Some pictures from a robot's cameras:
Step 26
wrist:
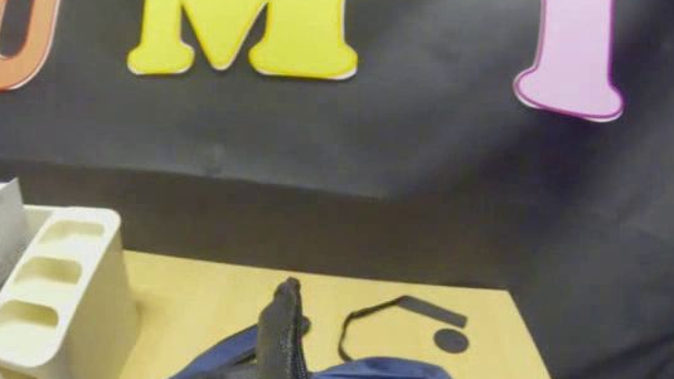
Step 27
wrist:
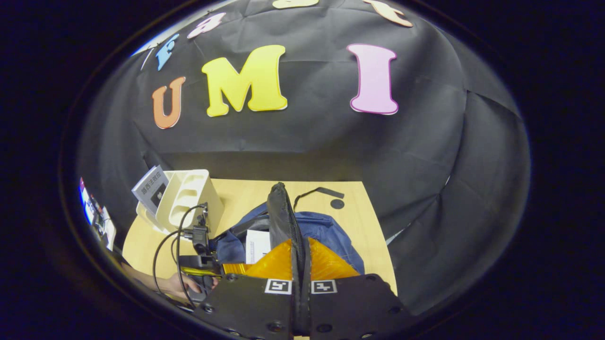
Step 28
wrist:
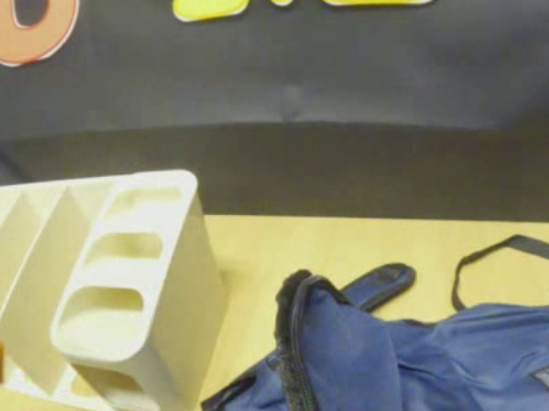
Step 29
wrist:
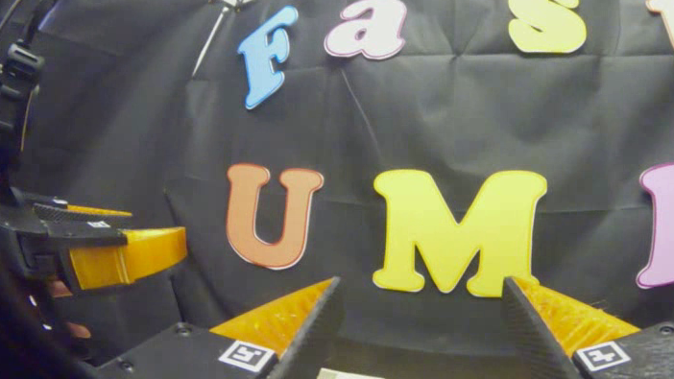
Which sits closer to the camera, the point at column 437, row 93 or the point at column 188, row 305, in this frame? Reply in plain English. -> The closer one is the point at column 437, row 93.
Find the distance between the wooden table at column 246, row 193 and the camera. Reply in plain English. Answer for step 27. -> I'd say 0.680 m.
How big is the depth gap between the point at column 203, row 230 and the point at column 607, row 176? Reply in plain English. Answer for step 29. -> Looks like 0.467 m.
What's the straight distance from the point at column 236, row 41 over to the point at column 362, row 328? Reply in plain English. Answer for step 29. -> About 1.122 m apart.
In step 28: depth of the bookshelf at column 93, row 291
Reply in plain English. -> 0.394 m, roughly.
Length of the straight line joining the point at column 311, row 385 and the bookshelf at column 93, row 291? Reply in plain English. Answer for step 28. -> Estimated: 0.319 m.
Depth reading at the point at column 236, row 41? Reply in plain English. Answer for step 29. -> The depth is 1.023 m.
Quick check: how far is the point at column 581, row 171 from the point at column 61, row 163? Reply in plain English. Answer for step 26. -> I'd say 0.901 m.
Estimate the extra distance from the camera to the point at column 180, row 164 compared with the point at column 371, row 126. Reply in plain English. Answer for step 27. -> Roughly 0.208 m.
